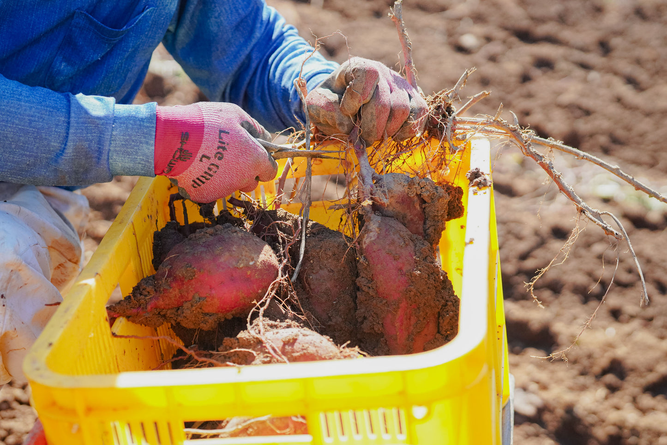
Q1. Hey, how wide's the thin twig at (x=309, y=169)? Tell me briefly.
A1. 0.6 cm wide.

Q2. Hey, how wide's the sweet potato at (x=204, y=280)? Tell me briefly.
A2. 8.2 cm wide.

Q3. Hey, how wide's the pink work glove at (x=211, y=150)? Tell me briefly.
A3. 12.1 cm wide.

